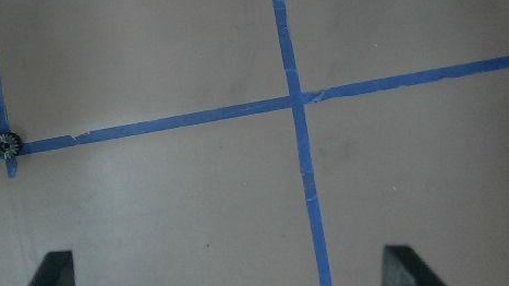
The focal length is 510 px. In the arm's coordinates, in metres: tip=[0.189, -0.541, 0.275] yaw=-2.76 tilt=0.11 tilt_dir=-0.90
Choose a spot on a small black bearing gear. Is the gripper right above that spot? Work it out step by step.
Small black bearing gear: at (7, 144)
Going straight down, the gripper lands at: (212, 142)
Error right in the picture: about -0.172 m
Error up in the picture: about 0.001 m
Picture right, in the arm's axes = (cos(yaw), sin(yaw)) = (cos(-2.76), sin(-2.76)) = (-0.928, -0.372)
Picture up, in the arm's axes = (-sin(yaw), cos(yaw)) = (0.372, -0.928)
Move = error right * picture right + error up * picture up = -0.172 * (-0.928, -0.372) + 0.001 * (0.372, -0.928) = (0.160, 0.063) m
New position = tip + move = (0.189, -0.541) + (0.160, 0.063) = (0.349, -0.478) m
Distance to move = sqrt(0.160^2 + 0.063^2) = 0.172 m
Lined up (within 0.02 m)? 0.172 >= 0.02, so no
